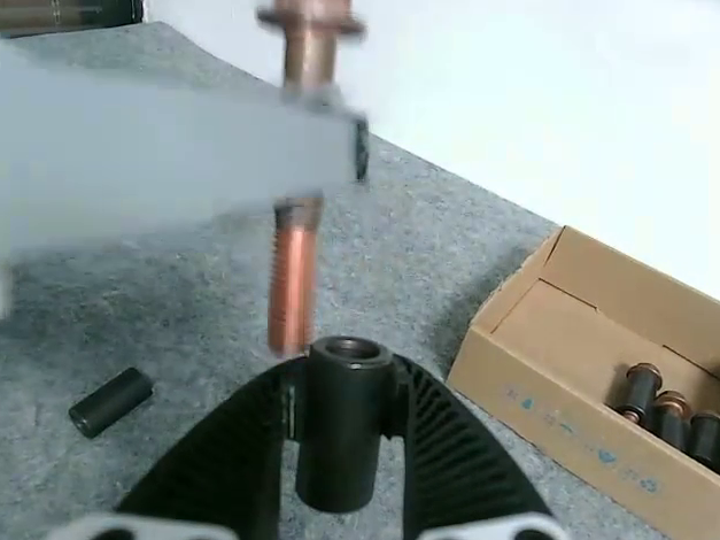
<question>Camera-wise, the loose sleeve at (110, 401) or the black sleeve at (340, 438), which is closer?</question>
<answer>black sleeve</answer>
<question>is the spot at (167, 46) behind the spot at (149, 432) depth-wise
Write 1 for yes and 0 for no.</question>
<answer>1</answer>
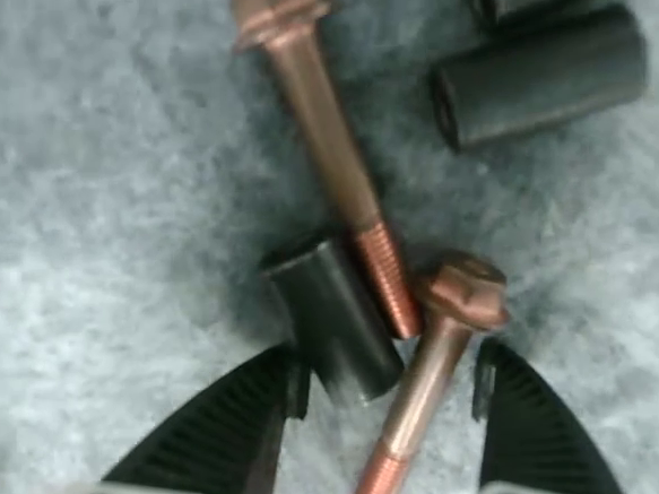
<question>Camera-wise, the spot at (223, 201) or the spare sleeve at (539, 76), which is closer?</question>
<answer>spare sleeve at (539, 76)</answer>
